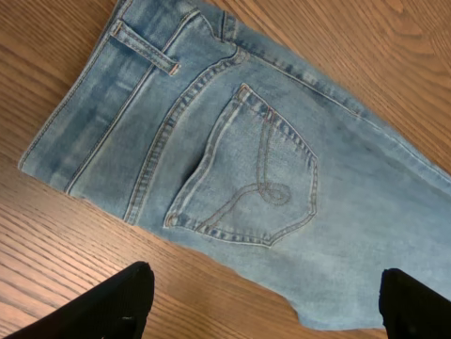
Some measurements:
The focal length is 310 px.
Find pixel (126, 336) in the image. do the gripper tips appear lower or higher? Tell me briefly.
In the image, the gripper tips appear higher than pixel (126, 336).
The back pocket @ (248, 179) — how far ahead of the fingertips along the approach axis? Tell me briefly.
19.4 centimeters along the approach axis.
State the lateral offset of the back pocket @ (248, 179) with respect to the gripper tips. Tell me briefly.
Looks like 1.9 centimeters to the left.
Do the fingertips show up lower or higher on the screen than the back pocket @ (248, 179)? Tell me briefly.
In the 2D image, the fingertips appear lower than the back pocket @ (248, 179).
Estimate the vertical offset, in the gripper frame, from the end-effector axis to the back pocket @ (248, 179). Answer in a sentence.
Go 6.7 centimeters down.
